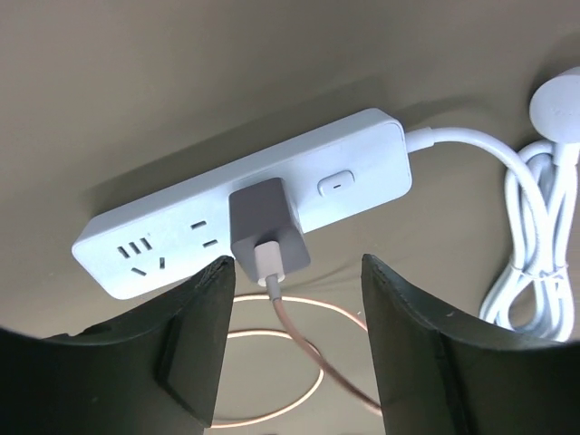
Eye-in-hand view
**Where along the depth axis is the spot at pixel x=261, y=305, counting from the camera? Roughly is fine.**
25 cm

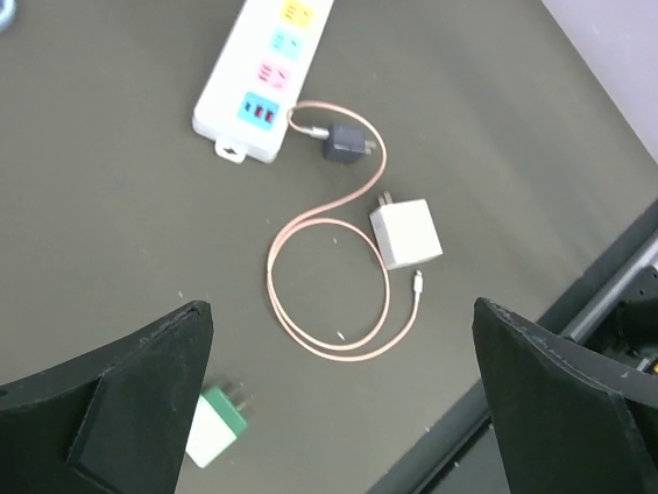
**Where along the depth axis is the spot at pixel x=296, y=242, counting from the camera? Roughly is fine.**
42 cm

